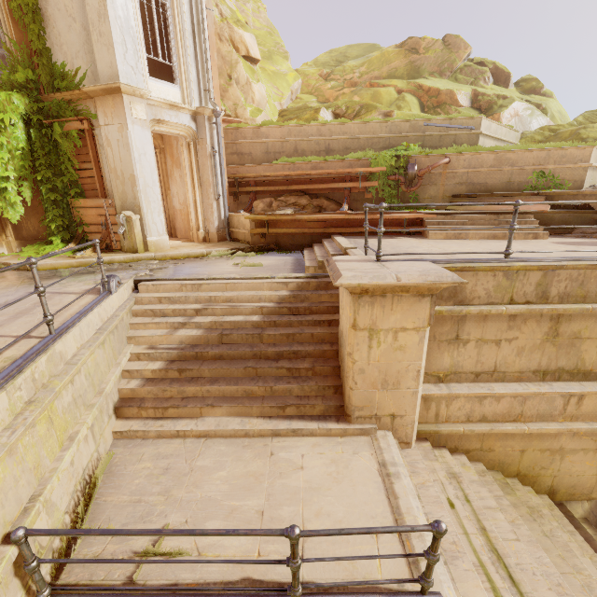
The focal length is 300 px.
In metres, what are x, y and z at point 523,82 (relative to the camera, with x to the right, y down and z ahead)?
(15.72, -15.07, 20.83)

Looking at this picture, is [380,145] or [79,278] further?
[380,145]

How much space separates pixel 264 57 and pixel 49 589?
2514 cm

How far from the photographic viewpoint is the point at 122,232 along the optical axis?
29.2 ft

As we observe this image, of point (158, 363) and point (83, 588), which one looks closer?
point (83, 588)

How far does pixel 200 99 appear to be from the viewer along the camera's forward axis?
10.3 meters

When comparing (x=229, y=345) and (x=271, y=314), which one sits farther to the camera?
(x=271, y=314)

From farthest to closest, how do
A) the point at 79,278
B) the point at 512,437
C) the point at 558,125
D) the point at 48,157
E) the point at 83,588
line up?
the point at 558,125 > the point at 48,157 > the point at 79,278 > the point at 512,437 > the point at 83,588

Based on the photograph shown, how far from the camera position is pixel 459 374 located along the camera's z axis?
16.9ft

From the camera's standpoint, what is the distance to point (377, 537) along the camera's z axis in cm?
325

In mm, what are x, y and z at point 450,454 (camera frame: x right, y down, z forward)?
(2636, 2717, 5191)

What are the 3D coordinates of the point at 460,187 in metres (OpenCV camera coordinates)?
(5.89, -4.06, 10.87)

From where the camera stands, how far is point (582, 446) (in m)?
5.37

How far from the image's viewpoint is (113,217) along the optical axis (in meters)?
9.48

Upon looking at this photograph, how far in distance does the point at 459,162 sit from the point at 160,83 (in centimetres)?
1034

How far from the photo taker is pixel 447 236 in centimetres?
837

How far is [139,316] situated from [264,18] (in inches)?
976

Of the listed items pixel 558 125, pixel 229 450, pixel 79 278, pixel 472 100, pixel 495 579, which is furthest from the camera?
pixel 472 100

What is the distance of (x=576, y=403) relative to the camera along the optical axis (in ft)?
16.7

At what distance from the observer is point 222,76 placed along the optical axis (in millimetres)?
14445

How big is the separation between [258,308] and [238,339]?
2.62ft

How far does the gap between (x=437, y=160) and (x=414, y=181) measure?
0.99 meters

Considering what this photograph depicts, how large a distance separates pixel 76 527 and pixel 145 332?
10.4 feet
